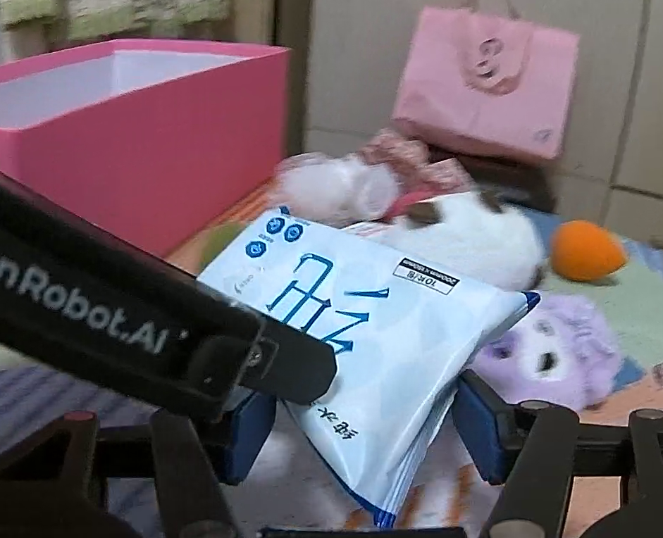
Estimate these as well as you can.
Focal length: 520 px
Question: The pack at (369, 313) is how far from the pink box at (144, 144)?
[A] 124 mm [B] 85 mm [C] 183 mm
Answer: C

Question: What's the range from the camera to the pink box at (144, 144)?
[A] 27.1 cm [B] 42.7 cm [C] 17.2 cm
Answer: A

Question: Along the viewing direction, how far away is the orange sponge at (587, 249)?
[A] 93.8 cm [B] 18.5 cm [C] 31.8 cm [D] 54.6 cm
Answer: C

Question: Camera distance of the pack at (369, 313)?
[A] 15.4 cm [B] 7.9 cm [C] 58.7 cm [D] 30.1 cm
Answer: A

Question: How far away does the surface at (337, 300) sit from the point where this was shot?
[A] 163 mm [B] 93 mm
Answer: A

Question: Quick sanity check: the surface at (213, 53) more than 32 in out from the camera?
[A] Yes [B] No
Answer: B

